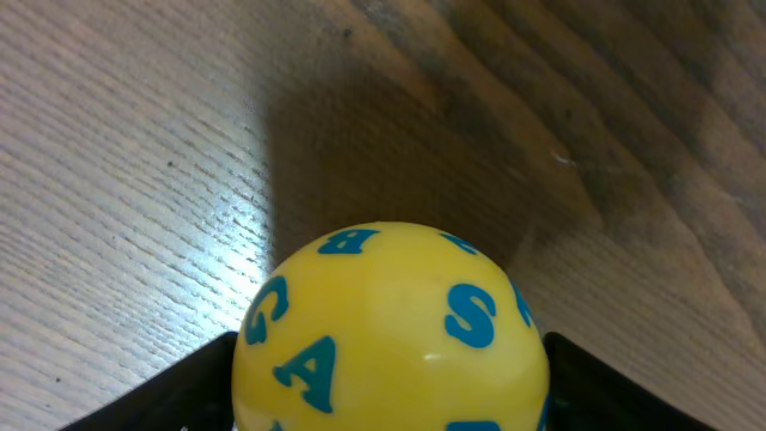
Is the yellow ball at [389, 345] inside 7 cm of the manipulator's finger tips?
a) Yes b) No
a
